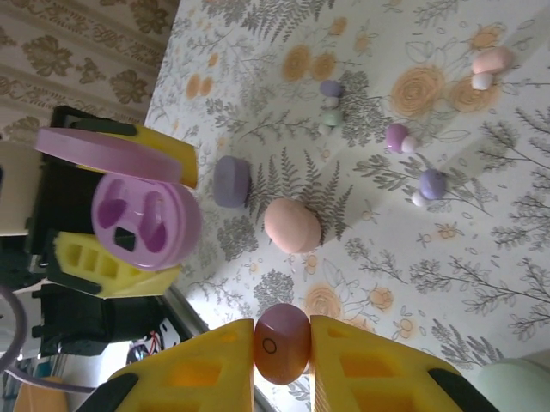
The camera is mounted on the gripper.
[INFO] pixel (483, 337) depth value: 206 millimeters
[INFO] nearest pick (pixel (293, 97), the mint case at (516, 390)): the mint case at (516, 390)
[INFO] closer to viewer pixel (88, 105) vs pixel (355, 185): pixel (355, 185)
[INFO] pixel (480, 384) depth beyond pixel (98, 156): 79 millimeters
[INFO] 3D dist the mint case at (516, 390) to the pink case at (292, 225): 183 millimeters
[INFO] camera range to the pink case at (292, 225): 295 millimeters
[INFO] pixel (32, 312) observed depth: 369 millimeters
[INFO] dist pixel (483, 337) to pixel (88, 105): 704 millimeters
